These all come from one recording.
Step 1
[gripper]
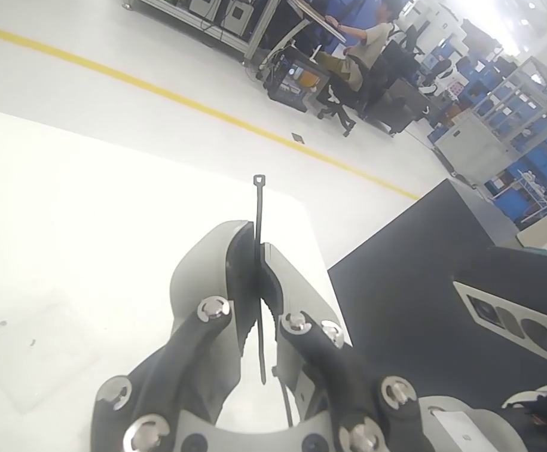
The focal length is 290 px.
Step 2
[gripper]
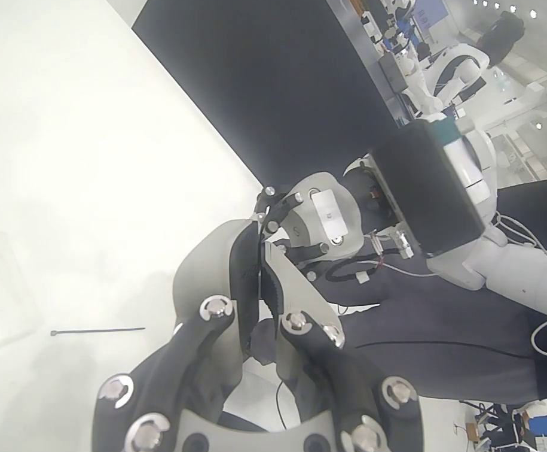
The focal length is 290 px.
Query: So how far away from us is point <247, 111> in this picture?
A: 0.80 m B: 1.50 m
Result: A
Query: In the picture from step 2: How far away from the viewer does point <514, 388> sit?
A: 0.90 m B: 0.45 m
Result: B
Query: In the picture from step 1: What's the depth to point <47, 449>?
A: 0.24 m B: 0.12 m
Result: A
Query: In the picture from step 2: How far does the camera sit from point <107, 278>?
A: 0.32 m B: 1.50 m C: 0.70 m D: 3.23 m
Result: A
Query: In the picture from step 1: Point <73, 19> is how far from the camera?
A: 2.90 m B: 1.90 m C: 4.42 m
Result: B
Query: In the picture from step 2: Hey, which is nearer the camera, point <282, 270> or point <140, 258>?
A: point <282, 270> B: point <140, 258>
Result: A
